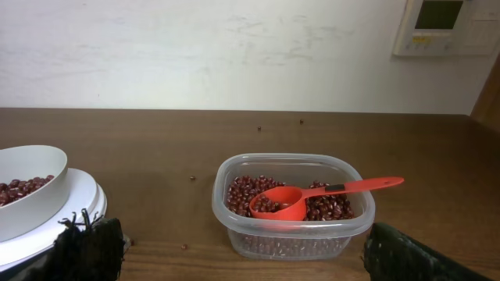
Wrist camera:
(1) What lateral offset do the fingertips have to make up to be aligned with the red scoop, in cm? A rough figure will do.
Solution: 5 centimeters right or so.
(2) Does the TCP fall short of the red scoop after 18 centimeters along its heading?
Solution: No.
